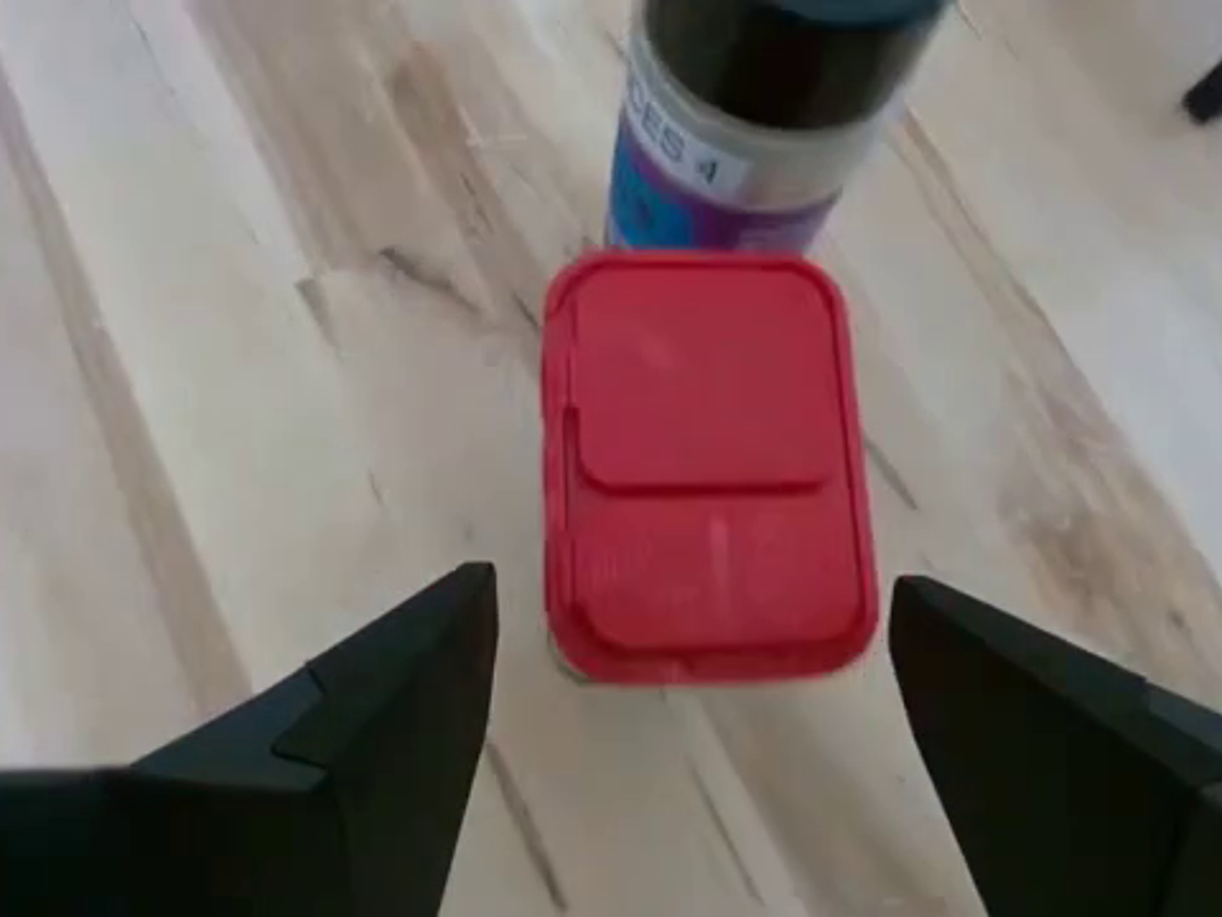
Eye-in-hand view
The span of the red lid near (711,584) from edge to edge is 4.6 cm.
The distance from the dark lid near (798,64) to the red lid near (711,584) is 7.2 cm.
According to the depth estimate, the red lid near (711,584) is 11.5 cm from the camera.
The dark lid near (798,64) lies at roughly 11.2 cm from the camera.
